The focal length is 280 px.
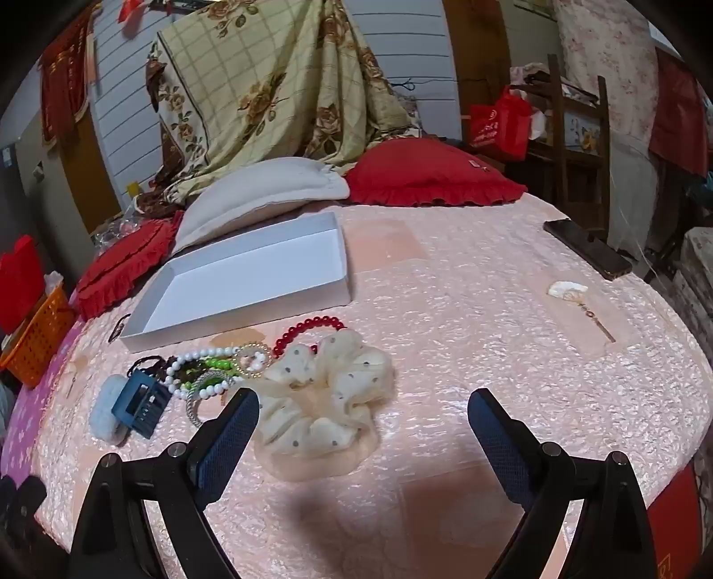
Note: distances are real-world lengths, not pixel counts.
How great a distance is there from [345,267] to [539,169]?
1.035m

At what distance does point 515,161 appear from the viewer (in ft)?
2.725

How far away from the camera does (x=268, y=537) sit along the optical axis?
0.133m

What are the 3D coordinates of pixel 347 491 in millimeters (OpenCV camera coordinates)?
(-7, 116, 156)

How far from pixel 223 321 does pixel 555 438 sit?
0.339 metres

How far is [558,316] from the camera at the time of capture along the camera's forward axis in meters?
0.232

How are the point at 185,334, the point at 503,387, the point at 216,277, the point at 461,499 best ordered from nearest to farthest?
the point at 461,499, the point at 503,387, the point at 185,334, the point at 216,277

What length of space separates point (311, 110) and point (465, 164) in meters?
0.701

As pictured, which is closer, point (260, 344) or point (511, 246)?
point (260, 344)

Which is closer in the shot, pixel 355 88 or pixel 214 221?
pixel 214 221

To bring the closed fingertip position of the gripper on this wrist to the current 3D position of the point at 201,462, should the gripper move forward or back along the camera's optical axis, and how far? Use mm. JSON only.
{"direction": "back", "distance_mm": 69}

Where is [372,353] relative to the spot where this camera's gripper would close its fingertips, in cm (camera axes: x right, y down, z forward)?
(0.9, -0.9, 7.0)

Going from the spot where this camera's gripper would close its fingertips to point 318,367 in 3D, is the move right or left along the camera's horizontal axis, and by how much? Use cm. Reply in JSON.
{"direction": "left", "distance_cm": 3.2}

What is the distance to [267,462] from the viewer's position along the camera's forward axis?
0.178 meters

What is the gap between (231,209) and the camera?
485mm

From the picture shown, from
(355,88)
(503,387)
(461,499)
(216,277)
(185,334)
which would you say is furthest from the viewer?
(355,88)

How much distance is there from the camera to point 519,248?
1.092 ft

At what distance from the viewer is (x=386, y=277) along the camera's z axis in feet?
1.060

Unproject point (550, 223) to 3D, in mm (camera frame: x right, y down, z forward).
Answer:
(322, -156, 362)

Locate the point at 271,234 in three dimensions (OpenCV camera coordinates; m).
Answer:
(-0.149, -0.140, 0.438)

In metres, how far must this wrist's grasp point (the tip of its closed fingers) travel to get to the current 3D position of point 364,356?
0.070

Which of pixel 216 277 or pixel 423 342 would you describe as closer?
pixel 423 342

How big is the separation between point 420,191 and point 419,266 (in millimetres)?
237

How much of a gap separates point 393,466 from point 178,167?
4.181 feet

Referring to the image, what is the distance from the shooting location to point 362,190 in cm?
52.9

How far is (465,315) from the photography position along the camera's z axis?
25.7cm

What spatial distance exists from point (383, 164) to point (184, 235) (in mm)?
453
